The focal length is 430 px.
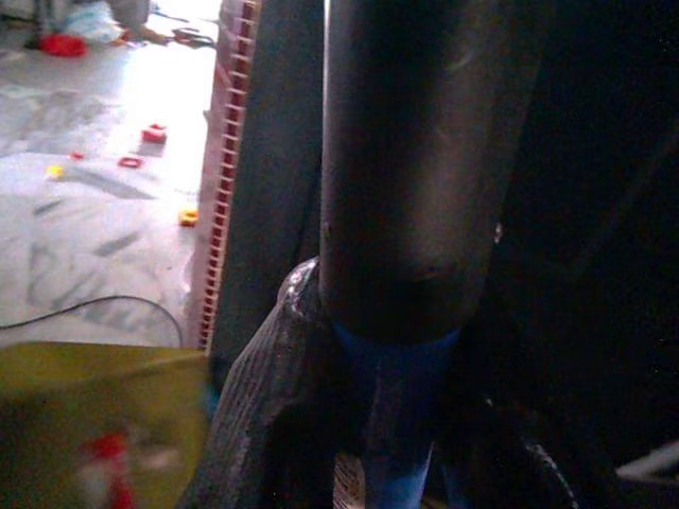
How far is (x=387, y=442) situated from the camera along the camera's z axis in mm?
73

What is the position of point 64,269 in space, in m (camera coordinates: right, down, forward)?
(-0.756, 0.061, 1.182)

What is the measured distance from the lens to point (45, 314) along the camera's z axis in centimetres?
105.0

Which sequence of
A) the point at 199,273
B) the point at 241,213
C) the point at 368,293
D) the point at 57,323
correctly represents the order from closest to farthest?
the point at 368,293 < the point at 241,213 < the point at 199,273 < the point at 57,323

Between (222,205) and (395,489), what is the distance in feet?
1.88

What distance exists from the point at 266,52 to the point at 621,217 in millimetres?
465

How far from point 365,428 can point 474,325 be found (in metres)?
0.03

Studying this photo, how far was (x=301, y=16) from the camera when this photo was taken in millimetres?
459

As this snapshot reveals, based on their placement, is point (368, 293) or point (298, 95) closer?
point (368, 293)

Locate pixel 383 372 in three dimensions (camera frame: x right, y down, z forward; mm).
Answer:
(7, 19, 67)

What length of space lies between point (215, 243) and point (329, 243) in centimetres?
63.0

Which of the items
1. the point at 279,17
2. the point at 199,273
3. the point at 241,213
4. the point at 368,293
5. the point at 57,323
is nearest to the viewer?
the point at 368,293

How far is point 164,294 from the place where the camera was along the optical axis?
3.933ft

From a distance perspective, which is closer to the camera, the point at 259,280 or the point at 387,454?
the point at 387,454

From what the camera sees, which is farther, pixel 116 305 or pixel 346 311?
pixel 116 305

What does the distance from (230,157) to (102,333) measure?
0.72 m

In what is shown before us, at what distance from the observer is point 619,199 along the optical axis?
51.9 centimetres

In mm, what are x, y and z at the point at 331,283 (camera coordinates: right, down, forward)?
(-1, 5, 63)

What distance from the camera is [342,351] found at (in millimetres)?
65

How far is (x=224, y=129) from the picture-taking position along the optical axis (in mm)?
543

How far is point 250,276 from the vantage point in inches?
26.94

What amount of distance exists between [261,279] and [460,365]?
2.092 feet

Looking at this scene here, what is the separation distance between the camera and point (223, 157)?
1.855ft
